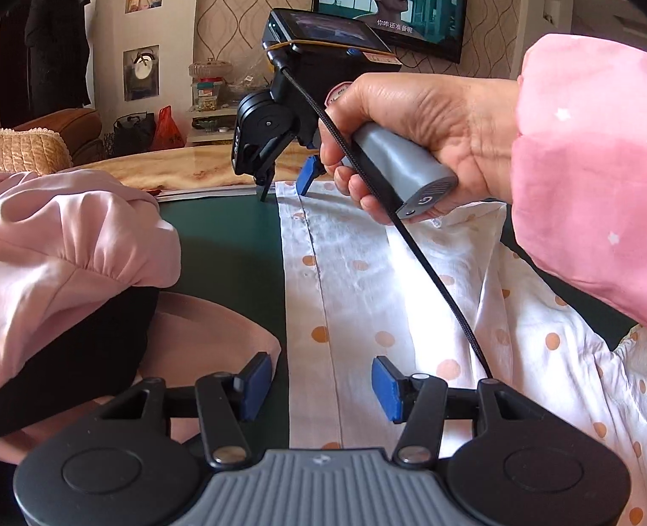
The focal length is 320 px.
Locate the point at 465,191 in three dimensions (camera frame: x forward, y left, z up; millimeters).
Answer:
(137, -67, 35)

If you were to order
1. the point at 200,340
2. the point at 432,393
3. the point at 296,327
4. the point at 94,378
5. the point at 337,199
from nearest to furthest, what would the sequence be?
the point at 432,393 < the point at 94,378 < the point at 200,340 < the point at 296,327 < the point at 337,199

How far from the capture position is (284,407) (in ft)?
0.483

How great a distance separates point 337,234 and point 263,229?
69mm

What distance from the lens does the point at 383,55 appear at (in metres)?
0.183

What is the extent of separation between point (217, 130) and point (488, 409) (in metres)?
1.940

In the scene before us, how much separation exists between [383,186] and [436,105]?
0.049 meters

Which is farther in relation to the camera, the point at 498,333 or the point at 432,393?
the point at 498,333

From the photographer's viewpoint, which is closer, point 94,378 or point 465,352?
point 94,378

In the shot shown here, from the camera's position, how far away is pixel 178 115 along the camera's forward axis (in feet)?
5.541

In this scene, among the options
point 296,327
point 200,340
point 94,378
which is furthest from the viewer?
point 296,327

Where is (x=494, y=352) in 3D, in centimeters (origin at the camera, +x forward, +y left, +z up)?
(17.0, -10.6, -5.4)

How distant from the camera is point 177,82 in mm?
1590

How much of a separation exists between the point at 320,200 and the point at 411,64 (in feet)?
7.377

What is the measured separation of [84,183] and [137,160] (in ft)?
1.346

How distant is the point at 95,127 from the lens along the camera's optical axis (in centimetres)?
103.4

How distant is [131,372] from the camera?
13.6cm

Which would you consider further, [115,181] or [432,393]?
[115,181]

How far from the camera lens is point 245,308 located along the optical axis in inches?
7.93

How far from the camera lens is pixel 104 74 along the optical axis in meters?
1.408

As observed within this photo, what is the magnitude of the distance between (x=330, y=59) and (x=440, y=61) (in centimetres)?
246.0

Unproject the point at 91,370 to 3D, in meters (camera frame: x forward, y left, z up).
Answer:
(0.118, 0.115, -0.051)

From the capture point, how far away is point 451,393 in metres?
0.090
